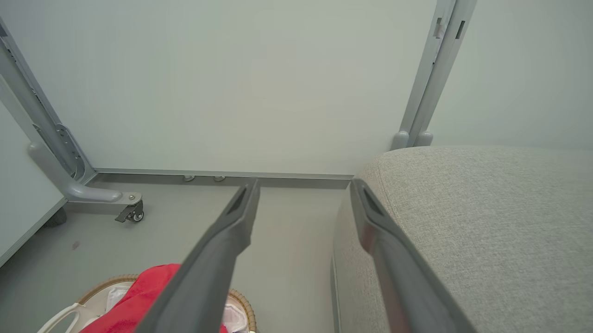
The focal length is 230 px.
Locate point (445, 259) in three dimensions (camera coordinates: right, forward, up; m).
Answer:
(0.139, 0.207, -0.087)

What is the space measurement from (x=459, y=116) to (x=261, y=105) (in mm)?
523

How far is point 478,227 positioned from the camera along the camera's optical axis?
22.1 centimetres

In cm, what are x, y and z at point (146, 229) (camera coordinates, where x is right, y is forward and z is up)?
(-42.8, 63.9, -18.1)

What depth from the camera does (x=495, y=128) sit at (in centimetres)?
60.6

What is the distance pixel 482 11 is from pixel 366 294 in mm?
598

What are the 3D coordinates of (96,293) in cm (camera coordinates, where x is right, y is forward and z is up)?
(-33.1, 35.9, -21.1)

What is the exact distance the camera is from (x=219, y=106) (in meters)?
0.595

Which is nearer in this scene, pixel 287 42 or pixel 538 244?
pixel 538 244

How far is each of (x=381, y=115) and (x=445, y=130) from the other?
19.0 centimetres

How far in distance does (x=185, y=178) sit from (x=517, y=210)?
0.854 m

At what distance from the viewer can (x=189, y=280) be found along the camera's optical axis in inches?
2.41

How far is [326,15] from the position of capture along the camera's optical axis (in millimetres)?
471

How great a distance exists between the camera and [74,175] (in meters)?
0.679

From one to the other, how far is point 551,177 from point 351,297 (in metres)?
0.292

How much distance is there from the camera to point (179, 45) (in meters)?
0.508

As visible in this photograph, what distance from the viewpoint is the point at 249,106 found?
0.595 meters

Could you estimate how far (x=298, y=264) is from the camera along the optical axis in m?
0.560

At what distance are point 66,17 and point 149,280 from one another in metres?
0.595

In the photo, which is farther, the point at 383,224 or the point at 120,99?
the point at 120,99

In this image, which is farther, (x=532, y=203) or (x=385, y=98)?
(x=385, y=98)

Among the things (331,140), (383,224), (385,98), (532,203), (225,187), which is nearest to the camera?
(383,224)

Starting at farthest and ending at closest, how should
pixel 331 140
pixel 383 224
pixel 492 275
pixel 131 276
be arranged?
1. pixel 331 140
2. pixel 131 276
3. pixel 492 275
4. pixel 383 224
